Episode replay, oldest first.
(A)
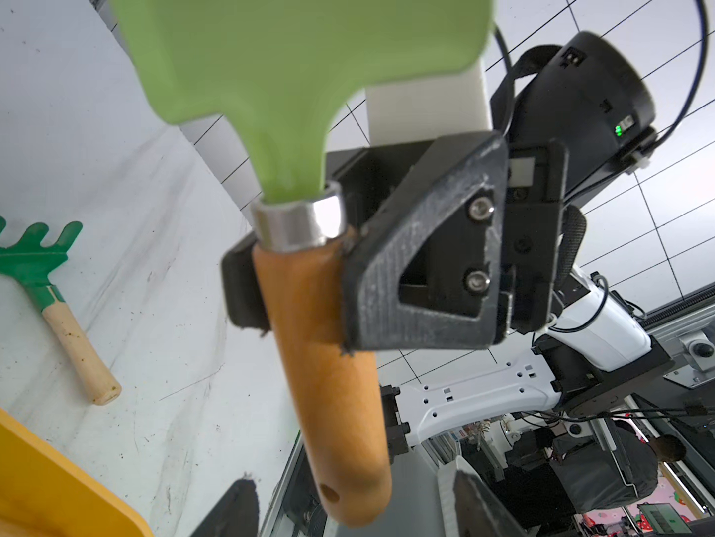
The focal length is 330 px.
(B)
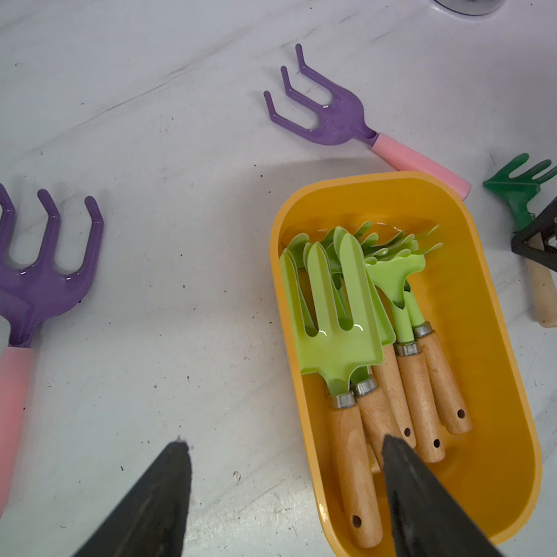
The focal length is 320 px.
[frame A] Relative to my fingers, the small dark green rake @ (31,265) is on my left.
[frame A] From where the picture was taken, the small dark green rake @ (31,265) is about 0.28 m away.
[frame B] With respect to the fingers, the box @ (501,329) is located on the right.
